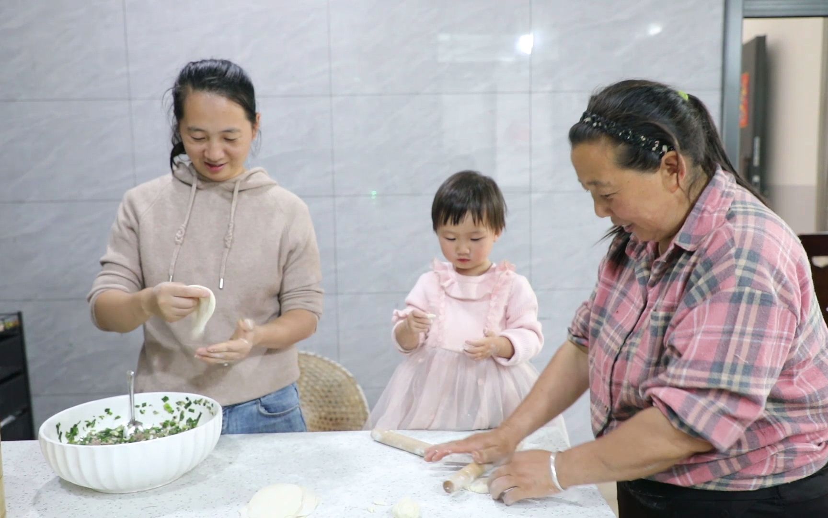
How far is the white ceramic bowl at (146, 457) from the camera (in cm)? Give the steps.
Edge pixels: (41, 450), (221, 427)
True size ≈ 30.2 cm
Apparent size = √((221 - 41)² + (450 - 427)²) = 181 px
Focal length ≈ 670 px
Distance from the camera = focal length × true size / apparent size = 670 × 30.2 / 181 = 111.8 cm
